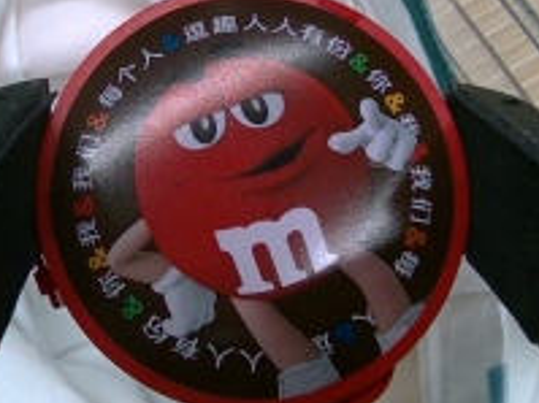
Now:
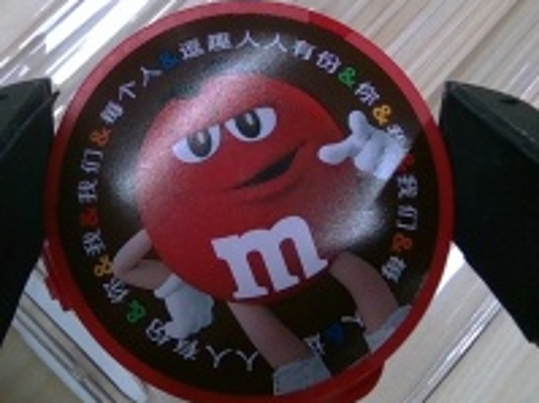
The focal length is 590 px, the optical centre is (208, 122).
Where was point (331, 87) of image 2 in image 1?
moved
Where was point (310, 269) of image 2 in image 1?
moved
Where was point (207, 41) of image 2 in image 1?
moved
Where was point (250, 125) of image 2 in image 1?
moved
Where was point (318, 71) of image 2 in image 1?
moved
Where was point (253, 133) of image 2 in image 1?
moved
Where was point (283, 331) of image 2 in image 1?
moved
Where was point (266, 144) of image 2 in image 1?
moved
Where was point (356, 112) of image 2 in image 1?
moved
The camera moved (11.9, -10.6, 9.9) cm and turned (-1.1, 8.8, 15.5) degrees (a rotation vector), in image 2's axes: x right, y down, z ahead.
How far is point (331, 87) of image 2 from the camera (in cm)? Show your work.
In image 1: it moved, so can't triangulate
Estimated depth: about 8.5 cm
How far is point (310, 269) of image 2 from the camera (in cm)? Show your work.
In image 1: it moved, so can't triangulate
Estimated depth: about 8.1 cm
